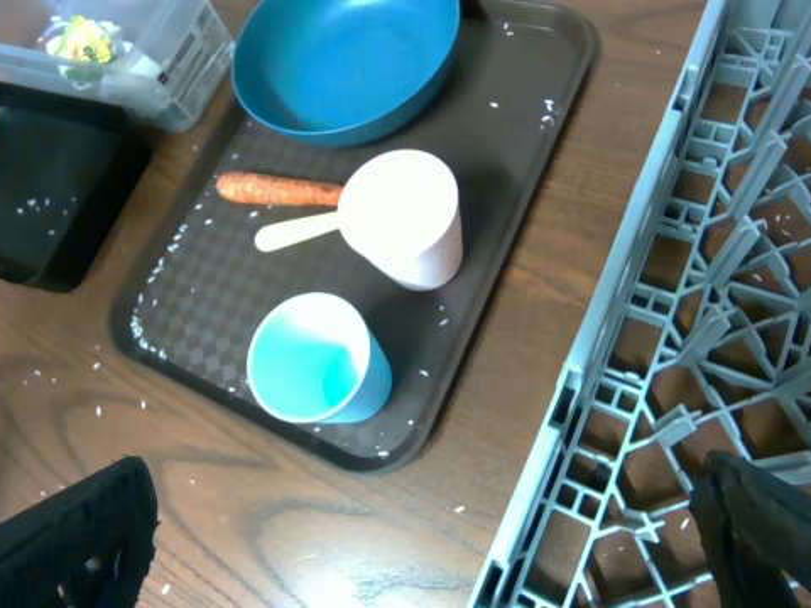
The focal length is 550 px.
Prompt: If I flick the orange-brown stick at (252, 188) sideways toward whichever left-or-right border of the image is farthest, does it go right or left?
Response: Right

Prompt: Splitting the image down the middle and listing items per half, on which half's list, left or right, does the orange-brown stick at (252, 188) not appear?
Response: Right

